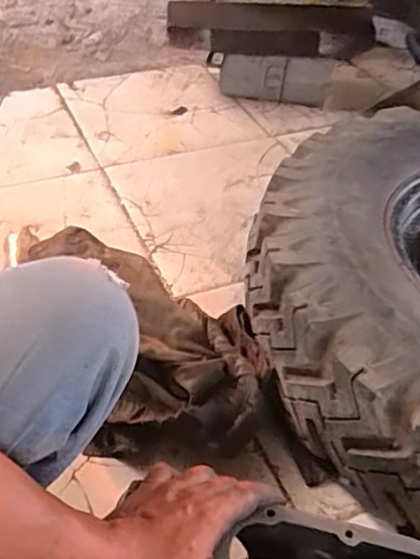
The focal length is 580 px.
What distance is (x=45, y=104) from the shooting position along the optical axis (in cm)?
135.0

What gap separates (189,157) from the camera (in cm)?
121.9

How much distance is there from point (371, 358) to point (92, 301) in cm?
32.0

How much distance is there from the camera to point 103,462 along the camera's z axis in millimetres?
712

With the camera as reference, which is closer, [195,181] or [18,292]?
[18,292]

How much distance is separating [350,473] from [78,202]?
688 millimetres

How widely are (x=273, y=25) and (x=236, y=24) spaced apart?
8.7 cm

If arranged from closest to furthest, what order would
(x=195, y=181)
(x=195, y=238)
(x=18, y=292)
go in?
(x=18, y=292), (x=195, y=238), (x=195, y=181)

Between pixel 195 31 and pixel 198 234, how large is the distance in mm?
527

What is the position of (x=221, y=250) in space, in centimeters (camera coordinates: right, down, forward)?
(1.8, -5.1, 100.4)

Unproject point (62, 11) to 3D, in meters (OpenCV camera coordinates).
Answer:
(-0.473, -0.855, 1.802)

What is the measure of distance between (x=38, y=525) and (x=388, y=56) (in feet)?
5.258

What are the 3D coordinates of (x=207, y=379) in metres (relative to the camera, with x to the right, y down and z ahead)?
(-0.005, 0.123, 0.718)

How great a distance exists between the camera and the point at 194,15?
1355 millimetres

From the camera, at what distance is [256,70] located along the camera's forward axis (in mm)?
1352

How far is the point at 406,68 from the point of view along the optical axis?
159.2 centimetres

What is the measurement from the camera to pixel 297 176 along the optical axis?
33.06 inches

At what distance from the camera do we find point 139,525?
1.364ft

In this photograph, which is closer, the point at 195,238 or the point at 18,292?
the point at 18,292

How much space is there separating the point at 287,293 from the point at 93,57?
3.749ft

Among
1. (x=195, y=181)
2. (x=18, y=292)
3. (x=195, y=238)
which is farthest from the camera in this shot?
(x=195, y=181)

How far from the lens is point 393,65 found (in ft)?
5.199
